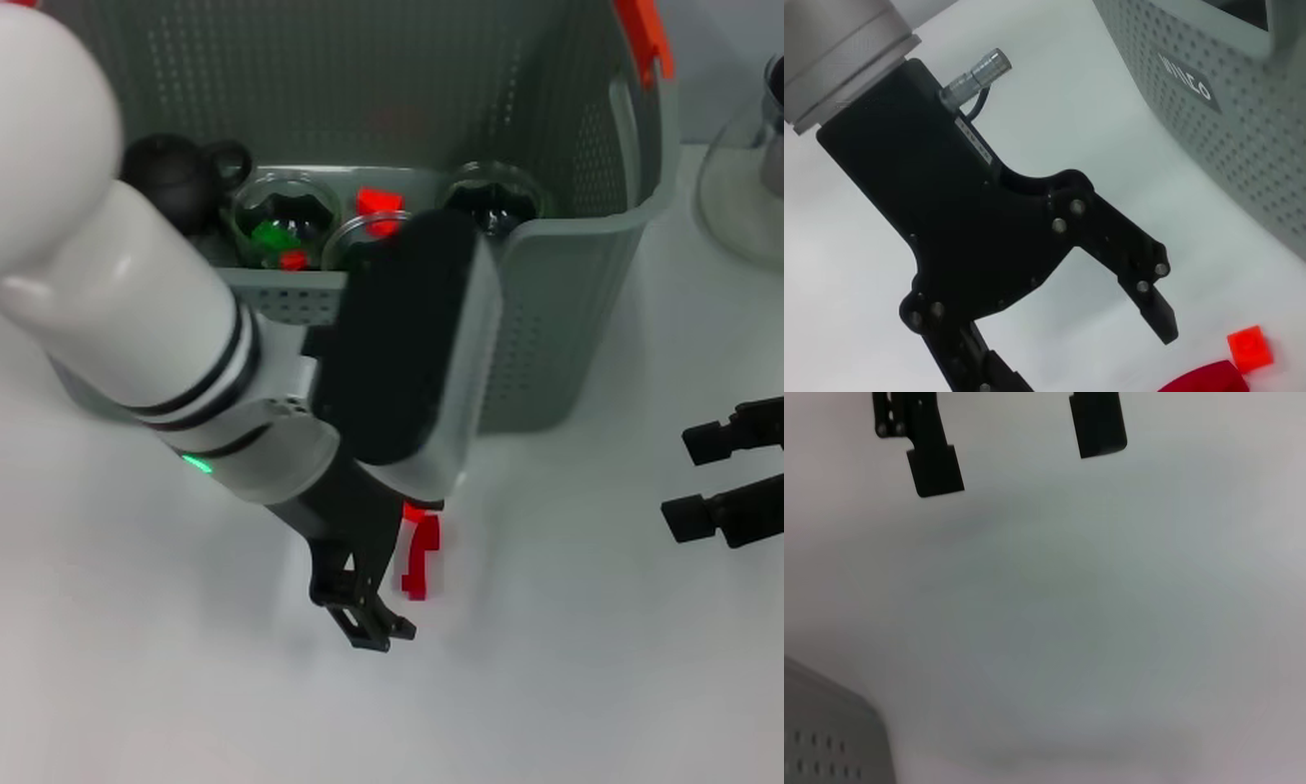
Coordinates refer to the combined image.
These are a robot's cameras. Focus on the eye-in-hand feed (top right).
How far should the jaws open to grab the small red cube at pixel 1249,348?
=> 1.7 cm
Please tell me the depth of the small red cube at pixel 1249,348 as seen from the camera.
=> 34.1 cm
